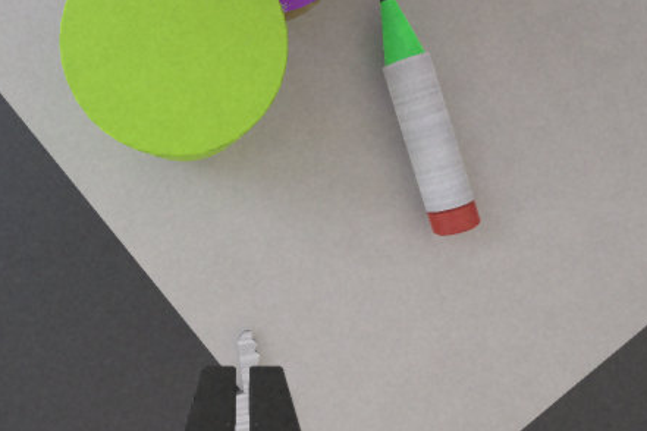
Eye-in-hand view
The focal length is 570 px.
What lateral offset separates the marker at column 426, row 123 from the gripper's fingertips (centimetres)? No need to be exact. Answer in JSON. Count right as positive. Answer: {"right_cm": 6}
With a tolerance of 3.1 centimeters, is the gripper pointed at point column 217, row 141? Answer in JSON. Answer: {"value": false}
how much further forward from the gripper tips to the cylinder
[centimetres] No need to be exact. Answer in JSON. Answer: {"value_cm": 4}
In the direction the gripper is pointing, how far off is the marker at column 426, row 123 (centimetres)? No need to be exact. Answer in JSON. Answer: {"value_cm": 9}
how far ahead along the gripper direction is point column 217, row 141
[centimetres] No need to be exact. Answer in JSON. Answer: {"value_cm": 3}
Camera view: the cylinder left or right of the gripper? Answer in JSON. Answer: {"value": "left"}
